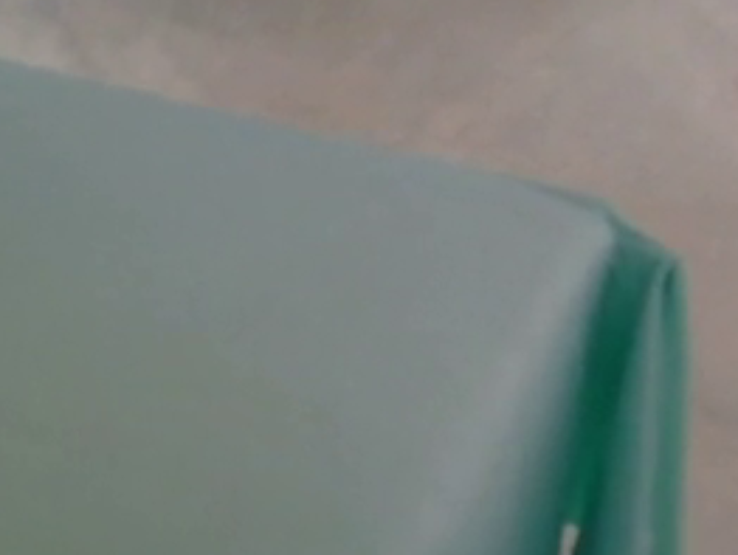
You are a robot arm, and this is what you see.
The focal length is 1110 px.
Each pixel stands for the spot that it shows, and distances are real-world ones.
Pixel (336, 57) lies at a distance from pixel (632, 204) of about 3 inches.
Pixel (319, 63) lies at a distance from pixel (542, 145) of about 2 inches.
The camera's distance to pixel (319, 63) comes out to 10 inches.
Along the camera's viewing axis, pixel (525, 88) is 10 inches out.
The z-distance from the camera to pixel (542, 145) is 9 inches.
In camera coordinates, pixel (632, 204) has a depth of 9 inches.
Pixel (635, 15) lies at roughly 10 inches from the camera.
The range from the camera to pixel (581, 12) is 10 inches.
